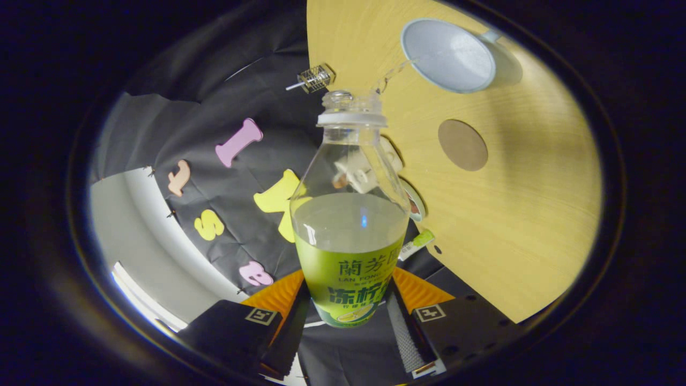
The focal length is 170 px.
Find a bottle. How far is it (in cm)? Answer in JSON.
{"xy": [349, 200], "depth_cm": 7.1}
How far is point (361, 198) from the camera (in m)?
0.072
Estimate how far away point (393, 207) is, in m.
0.077
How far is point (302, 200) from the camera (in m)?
0.077
